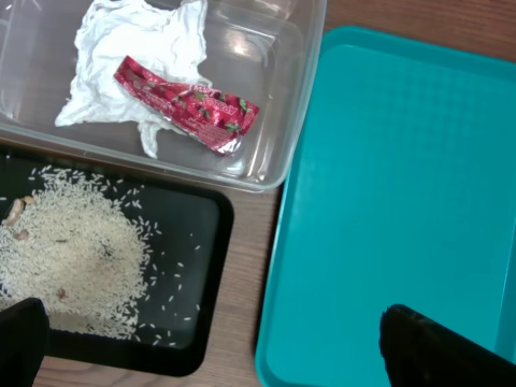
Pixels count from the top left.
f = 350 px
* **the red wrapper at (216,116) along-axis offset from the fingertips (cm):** 27
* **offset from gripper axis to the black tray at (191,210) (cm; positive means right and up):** (-3, -11)
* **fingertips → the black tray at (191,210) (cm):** 28
